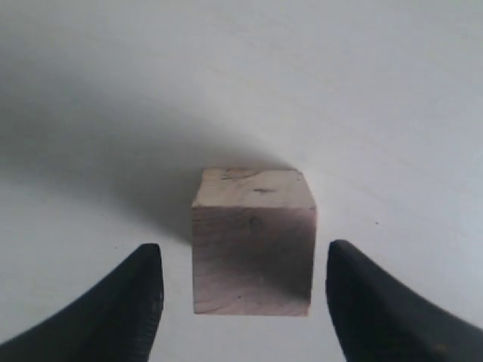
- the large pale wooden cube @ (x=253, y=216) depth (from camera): 11.3 centimeters
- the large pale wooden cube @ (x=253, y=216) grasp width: 3.8 centimeters
